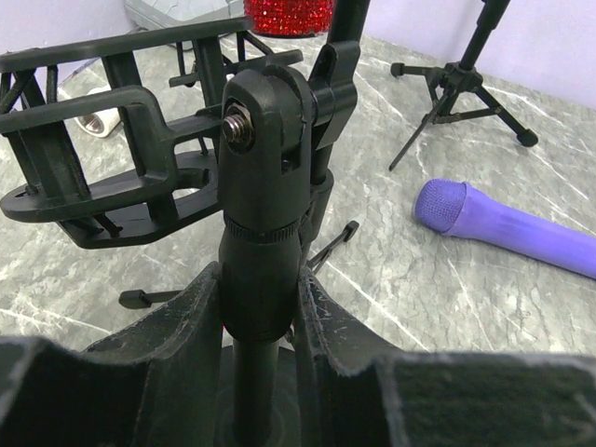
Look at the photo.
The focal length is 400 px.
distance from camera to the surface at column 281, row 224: 103mm
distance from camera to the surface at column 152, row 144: 112mm
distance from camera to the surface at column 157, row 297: 293mm
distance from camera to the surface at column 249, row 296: 115mm
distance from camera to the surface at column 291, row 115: 93mm
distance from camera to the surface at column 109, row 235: 122mm
